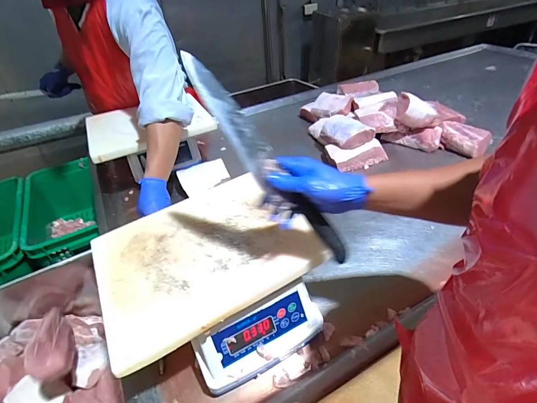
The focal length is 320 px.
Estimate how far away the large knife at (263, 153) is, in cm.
45.1
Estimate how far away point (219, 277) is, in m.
0.568
